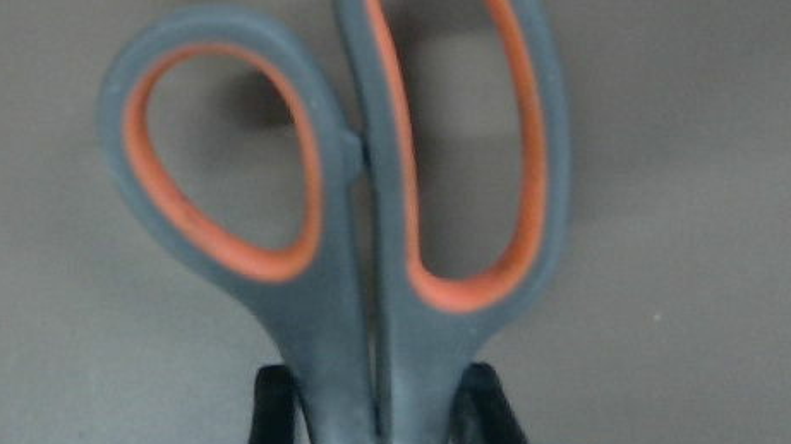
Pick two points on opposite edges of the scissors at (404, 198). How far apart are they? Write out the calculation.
Real span ≈ 7.1 cm
Edges: (244, 304), (563, 94)
Apparent span = √((563 − 244)² + (304 − 94)²) = 382 px
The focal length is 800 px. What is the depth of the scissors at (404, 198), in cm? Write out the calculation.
Depth = focal length × real span / apparent span = 800 × 7.1 / 382 = 14.9 cm
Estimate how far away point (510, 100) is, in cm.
16.0
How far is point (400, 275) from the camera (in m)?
0.136
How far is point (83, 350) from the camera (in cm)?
17.6
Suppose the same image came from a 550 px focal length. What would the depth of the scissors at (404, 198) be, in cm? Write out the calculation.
Depth = focal length × real span / apparent span = 550 × 7.1 / 382 = 10.2 cm
